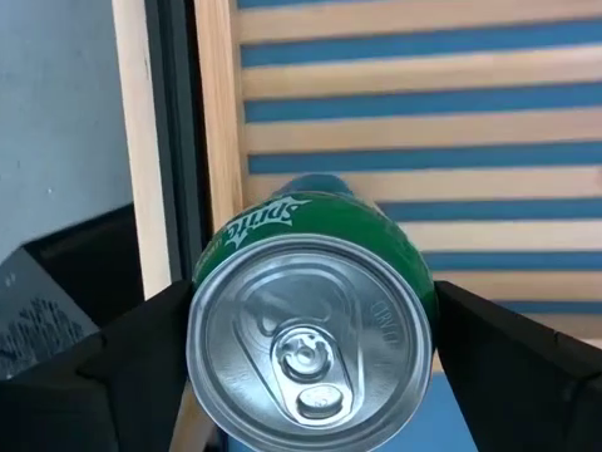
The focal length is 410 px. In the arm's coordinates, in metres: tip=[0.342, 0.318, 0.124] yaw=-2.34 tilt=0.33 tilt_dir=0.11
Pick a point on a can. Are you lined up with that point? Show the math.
Can: pixel (310, 349)
Where the gripper would land: (313, 300)
Offset right in the picture ≈ 0.003 m
Offset up in the picture ≈ -0.004 m
Picture right, in the arm's axes = (cos(yaw), sin(yaw)) = (cos(-2.34), sin(-2.34)) = (-0.696, -0.718)
Picture up, in the arm's axes = (-sin(yaw), cos(yaw)) = (0.718, -0.696)
Move = offset right × picture right + offset up × picture up = 0.003 × (-0.696, -0.718) + (-0.004) × (0.718, -0.696) = (-0.005, 0.001) m
Goal = tip + move = (0.342, 0.318) + (-0.005, 0.001) = (0.337, 0.319) m
Distance to move = √((-0.005)² + 0.001²) = 0.005 m
Lined up (within 0.02 m)? 0.005 < 0.02, so yes
